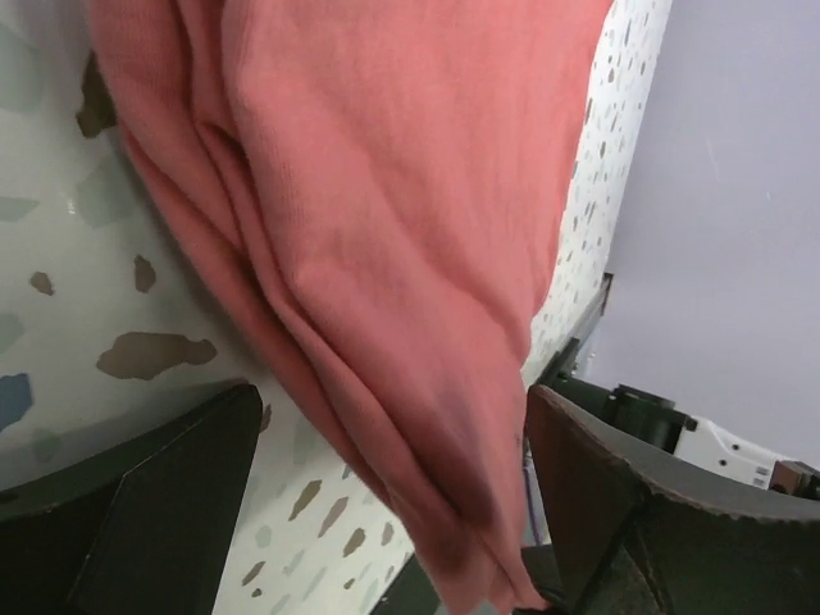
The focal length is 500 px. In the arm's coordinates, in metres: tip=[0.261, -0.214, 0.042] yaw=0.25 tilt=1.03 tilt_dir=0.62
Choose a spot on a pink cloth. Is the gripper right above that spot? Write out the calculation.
Pink cloth: pixel (383, 192)
Going straight down, the gripper lands at: (296, 353)
Gap right in the picture: about 0.018 m
Gap up in the picture: about 0.054 m
Picture right, in the arm's axes = (cos(yaw), sin(yaw)) = (cos(0.25), sin(0.25)) = (0.969, 0.247)
Picture up, in the arm's axes = (-sin(yaw), cos(yaw)) = (-0.247, 0.969)
Move = gap right * picture right + gap up * picture up = 0.018 * (0.969, 0.247) + 0.054 * (-0.247, 0.969) = (0.004, 0.057) m
New position = tip + move = (0.261, -0.214) + (0.004, 0.057) = (0.265, -0.157) m
Length of the move = sqrt(0.004^2 + 0.057^2) = 0.057 m
Lined up (within 0.02 m)? 0.057 >= 0.02, so no
